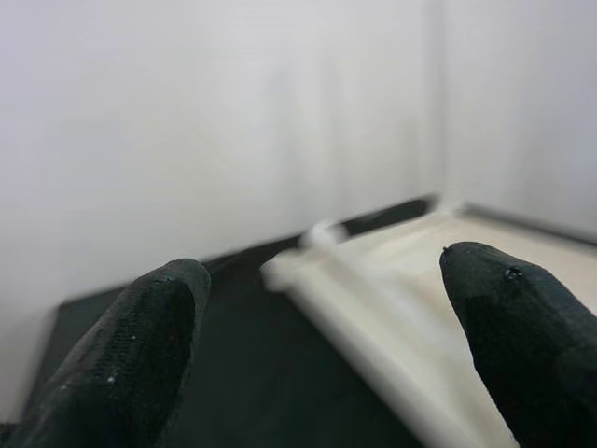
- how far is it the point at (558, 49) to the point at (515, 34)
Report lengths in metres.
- 0.088 metres
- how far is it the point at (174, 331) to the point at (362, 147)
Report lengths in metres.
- 0.815 metres
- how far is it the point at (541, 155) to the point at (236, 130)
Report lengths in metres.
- 0.661 metres
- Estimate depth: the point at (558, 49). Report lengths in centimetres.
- 76.1 centimetres
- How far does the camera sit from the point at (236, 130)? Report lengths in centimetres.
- 76.9 centimetres
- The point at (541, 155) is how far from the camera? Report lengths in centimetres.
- 83.2 centimetres
